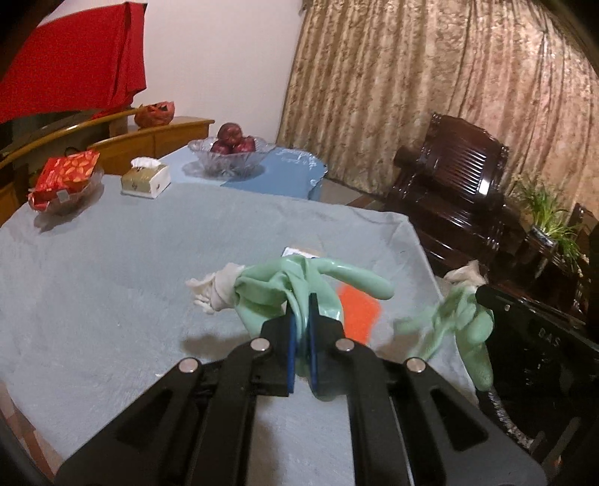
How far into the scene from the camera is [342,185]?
2.25 metres

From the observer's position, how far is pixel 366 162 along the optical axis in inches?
81.62

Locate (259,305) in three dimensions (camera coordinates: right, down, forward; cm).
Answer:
(-2.5, 3.6, 13.4)

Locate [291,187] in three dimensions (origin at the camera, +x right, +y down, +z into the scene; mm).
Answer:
(-26, -164, 636)

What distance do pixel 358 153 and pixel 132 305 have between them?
87.87 inches

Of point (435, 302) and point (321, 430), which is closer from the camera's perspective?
point (321, 430)

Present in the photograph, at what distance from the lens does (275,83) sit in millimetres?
1974

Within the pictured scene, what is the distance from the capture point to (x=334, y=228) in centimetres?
45.3

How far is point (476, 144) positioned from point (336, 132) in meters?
1.35

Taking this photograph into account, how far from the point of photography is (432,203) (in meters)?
1.25

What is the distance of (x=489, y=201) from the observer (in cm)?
123.6

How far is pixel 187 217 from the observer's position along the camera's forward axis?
1.373 ft

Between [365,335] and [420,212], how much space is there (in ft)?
3.77

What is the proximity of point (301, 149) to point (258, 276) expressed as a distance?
2479 millimetres

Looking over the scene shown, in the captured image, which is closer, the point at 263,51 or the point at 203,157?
the point at 203,157

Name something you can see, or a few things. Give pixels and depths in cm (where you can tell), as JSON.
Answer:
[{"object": "red packet", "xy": [66, 177]}, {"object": "tissue box", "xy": [146, 181], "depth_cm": 43.7}, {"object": "table", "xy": [93, 284]}, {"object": "fruit bowl", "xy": [229, 159], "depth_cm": 56.2}]

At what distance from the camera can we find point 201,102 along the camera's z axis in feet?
4.79

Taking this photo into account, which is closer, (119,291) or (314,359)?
(314,359)
